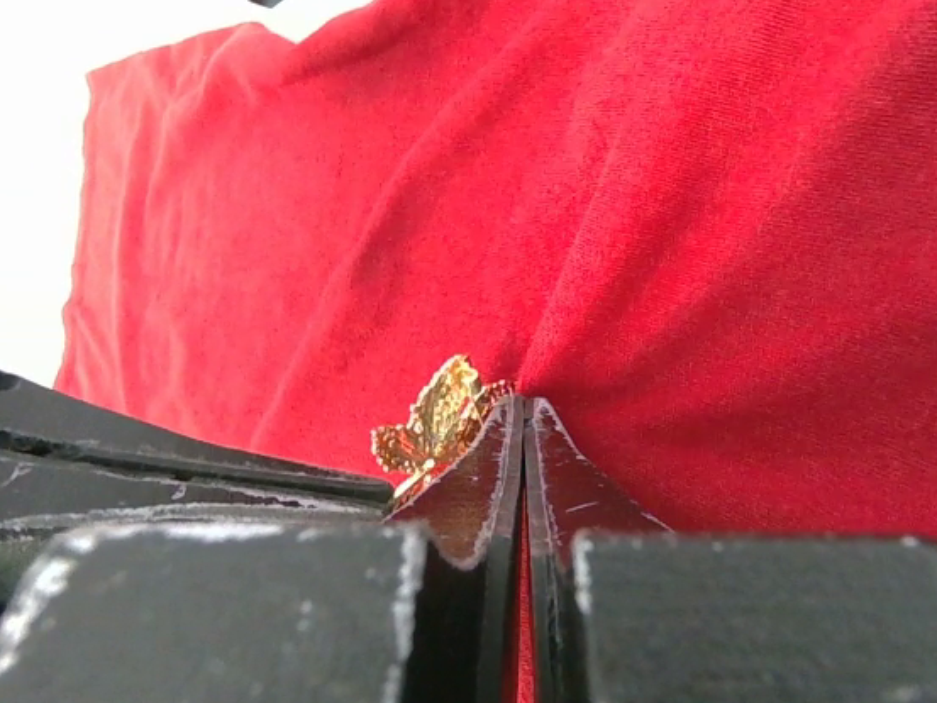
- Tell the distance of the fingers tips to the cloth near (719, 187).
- 0.064 metres
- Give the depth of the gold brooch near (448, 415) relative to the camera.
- 0.141 metres
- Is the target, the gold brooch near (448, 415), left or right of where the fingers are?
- Left
